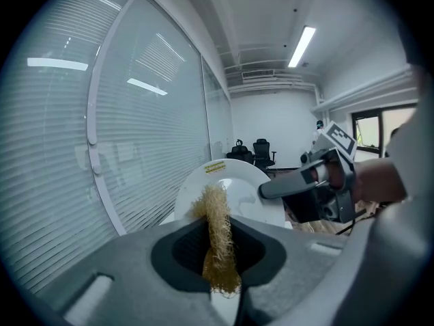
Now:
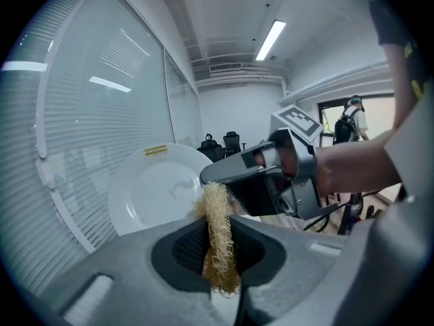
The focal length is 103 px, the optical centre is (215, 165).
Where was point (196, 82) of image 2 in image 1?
[229, 88]
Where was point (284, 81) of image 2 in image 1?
[316, 89]
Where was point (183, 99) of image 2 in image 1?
[217, 104]
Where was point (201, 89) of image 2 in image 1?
[233, 95]
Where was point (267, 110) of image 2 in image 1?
[299, 119]
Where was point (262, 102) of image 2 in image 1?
[294, 110]
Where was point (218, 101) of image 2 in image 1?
[249, 107]
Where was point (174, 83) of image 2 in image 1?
[209, 88]
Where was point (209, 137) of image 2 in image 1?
[240, 143]
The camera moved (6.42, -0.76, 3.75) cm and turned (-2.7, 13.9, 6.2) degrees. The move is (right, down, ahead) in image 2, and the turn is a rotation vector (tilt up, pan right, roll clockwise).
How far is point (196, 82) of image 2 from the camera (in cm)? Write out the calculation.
Same point in image 1: (229, 88)
Lens distortion: too large to triangulate
Depth by eye ≈ 246.6 cm
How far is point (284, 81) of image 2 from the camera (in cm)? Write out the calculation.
Same point in image 1: (316, 89)
Lens distortion: too large to triangulate
Depth by eye ≈ 237.9 cm
